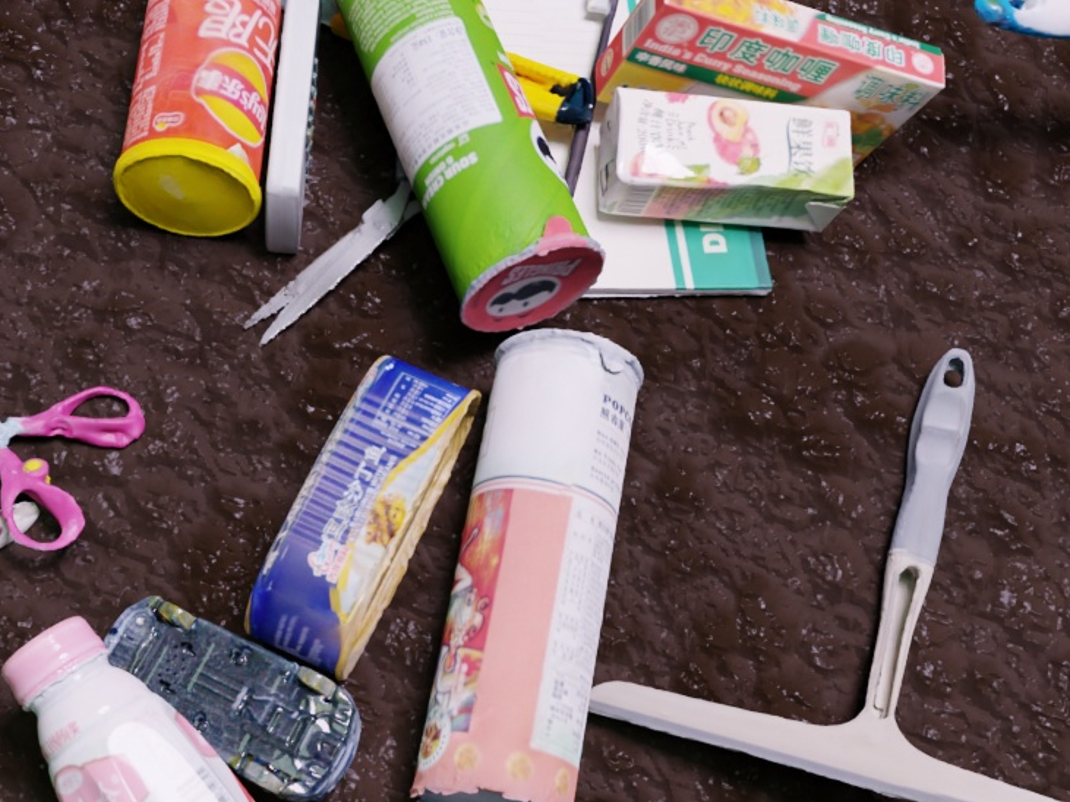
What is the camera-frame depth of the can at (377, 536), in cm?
59.8
